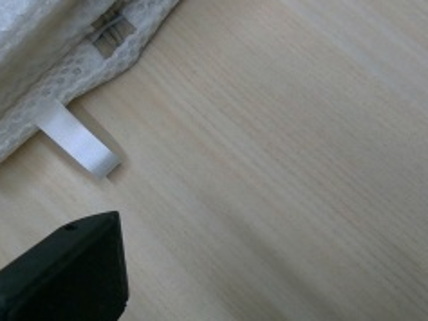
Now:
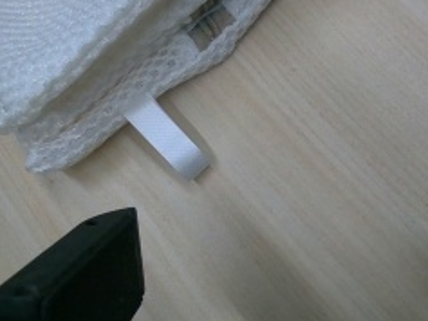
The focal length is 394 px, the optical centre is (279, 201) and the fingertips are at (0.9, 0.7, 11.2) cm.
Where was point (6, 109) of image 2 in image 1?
out of view
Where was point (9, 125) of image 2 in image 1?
out of view
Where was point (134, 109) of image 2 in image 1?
[44, 115]
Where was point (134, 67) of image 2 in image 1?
[41, 75]
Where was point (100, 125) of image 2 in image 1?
[10, 131]
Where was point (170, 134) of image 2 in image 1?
[82, 138]
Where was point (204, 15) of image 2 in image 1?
[107, 26]
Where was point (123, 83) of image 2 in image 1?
[31, 91]
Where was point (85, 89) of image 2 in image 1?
out of view
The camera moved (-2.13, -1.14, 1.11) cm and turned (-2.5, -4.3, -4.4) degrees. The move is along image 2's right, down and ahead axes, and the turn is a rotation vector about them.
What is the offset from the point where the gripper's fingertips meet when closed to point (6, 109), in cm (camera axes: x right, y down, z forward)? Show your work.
Match in image 1: out of view, so can't triangulate
Depth ≈ 11.9 cm
Right of the camera = (x − centre x) × depth ÷ focal length = (6 − 279) × 11.9 ÷ 394 = -8.2 cm
Down from the camera = (y − centre y) × depth ÷ focal length = (109 − 201) × 11.9 ÷ 394 = -2.8 cm
Offset = (right, down, depth) − fingertips = (-8.2, -2.8, 11.9) − (0.9, 0.7, 11.2) = (-9.1, -3.5, 0.7) cm
Between the fingers? no
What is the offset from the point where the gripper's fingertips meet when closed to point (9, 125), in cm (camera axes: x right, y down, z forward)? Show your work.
Match in image 1: out of view, so can't triangulate
Depth ≈ 12.2 cm
Right of the camera = (x − centre x) × depth ÷ focal length = (9 − 279) × 12.2 ÷ 394 = -8.4 cm
Down from the camera = (y − centre y) × depth ÷ focal length = (125 − 201) × 12.2 ÷ 394 = -2.4 cm
Offset = (right, down, depth) − fingertips = (-8.4, -2.4, 12.2) − (0.9, 0.7, 11.2) = (-9.3, -3.1, 1.0) cm
Between the fingers? no
